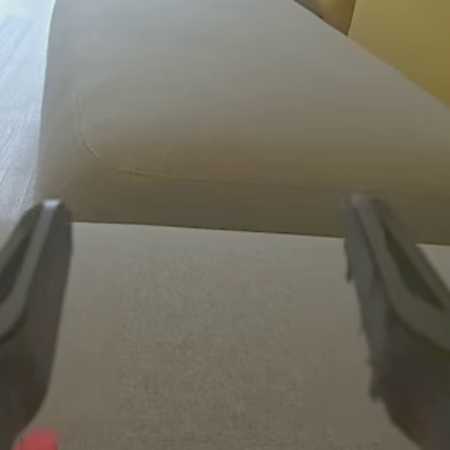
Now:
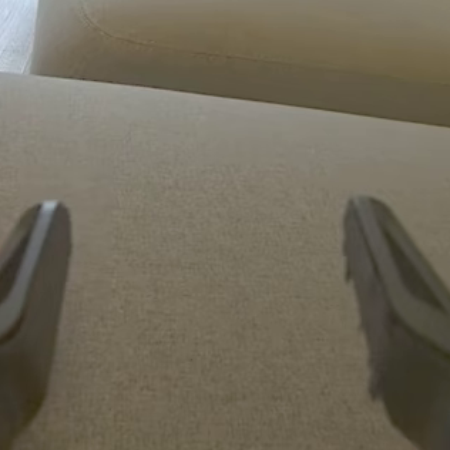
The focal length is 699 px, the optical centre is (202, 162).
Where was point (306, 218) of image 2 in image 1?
[321, 372]
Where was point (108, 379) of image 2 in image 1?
out of view
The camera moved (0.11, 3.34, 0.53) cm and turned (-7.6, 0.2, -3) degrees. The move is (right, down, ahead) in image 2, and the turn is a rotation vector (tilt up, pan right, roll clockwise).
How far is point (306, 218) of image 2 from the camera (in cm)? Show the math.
Same point in image 1: (321, 372)
Lens distortion: small
Corrected for the turn = (321, 372) rotated by (7.6, -0.2, 3) degrees = (306, 280)
Parallax in y = 280 - 218 = 62 px
Pixels from centre = 280 - 162 = 118 px
Depth = (focal length · move down - pixels from centre · move ahead) / parallax = (699 · 3.34 - 118 · 0.53) / 62 = (2334.66 - 62.54) / 62 = 2272.12 / 62 = 36.6 cm
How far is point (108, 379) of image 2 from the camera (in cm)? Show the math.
Same point in image 1: out of view, so can't triangulate
Estimated depth ≈ 25.3 cm
